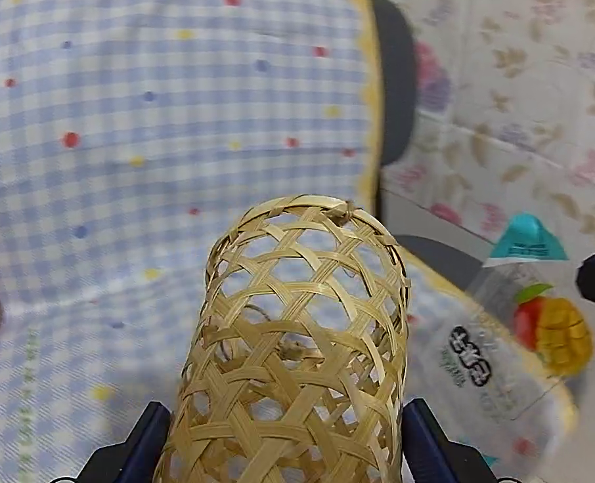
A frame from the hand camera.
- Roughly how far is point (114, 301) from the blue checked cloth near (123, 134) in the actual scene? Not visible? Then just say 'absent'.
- Approximately 171 millimeters
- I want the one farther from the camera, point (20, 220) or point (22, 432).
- Point (20, 220)
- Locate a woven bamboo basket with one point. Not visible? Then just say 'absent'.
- (287, 417)
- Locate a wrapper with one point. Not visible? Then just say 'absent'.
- (510, 344)
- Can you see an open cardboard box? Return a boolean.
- False
